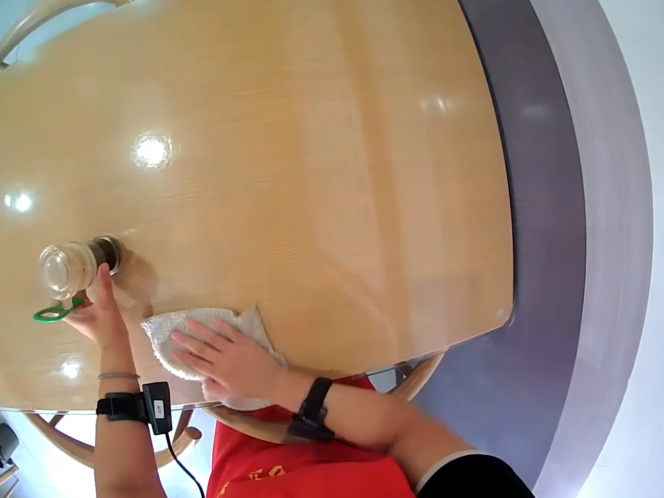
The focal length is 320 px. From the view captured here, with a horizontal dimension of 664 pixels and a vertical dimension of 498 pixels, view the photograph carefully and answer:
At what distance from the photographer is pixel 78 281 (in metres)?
0.261

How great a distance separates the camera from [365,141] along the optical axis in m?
1.061

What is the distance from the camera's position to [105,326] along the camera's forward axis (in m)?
0.311

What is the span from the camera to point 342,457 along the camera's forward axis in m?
0.378

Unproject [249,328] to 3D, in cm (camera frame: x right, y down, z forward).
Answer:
(-11.5, 11.1, 42.0)

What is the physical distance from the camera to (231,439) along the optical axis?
529mm

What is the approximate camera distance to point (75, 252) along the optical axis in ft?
0.842

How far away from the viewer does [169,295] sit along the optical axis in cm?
41.3

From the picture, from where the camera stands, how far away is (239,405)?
422 mm

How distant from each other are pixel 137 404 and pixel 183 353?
4.34 inches

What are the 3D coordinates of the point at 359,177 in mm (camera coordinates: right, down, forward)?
(104, -263, 1144)

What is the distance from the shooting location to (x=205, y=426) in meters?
0.893

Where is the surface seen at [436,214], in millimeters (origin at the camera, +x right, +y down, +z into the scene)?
(281, -95, 812)

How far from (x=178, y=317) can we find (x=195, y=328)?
31mm

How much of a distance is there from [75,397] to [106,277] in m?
0.346
